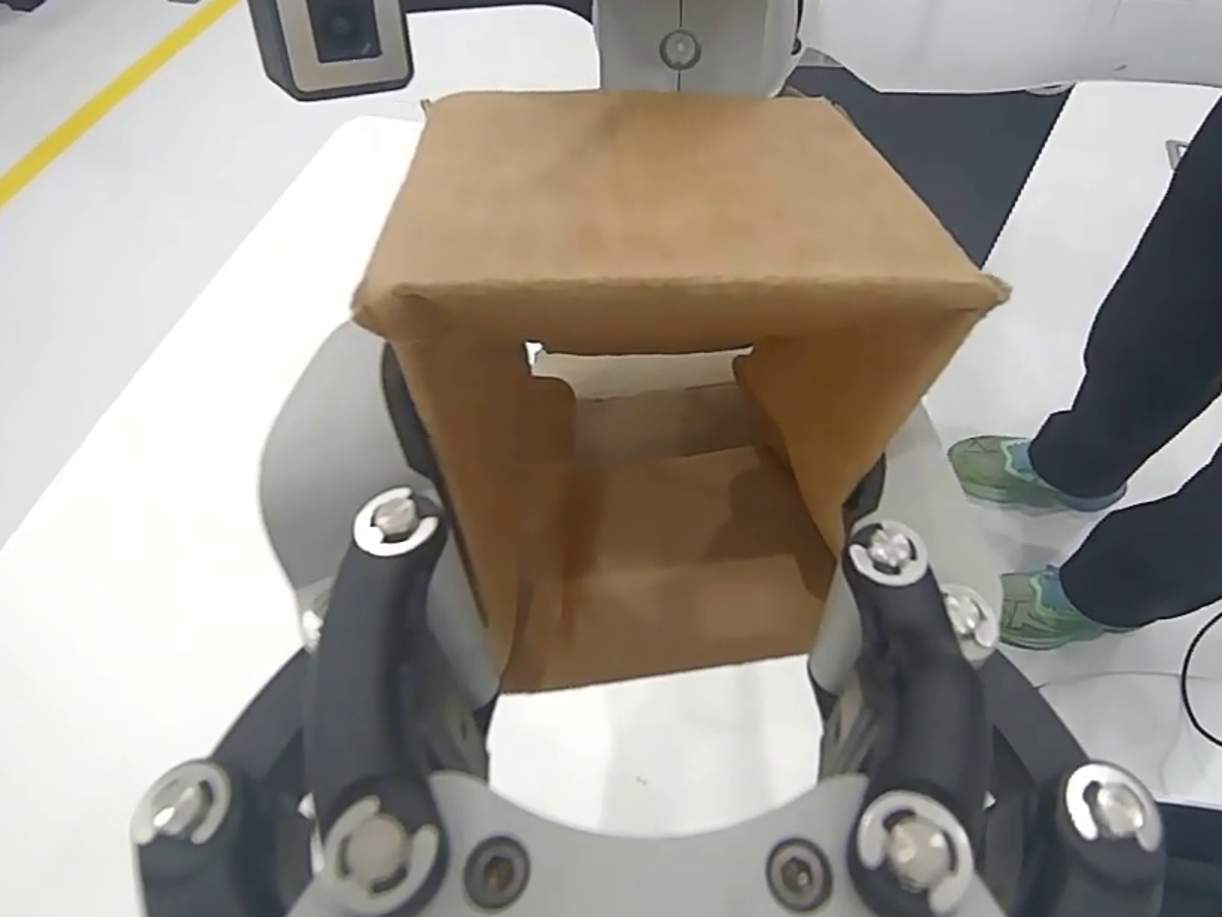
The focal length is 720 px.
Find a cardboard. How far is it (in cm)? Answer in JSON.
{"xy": [736, 292], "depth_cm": 8.1}
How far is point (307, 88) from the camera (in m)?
0.182
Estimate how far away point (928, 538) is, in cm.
9.7
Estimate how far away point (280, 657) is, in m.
0.426
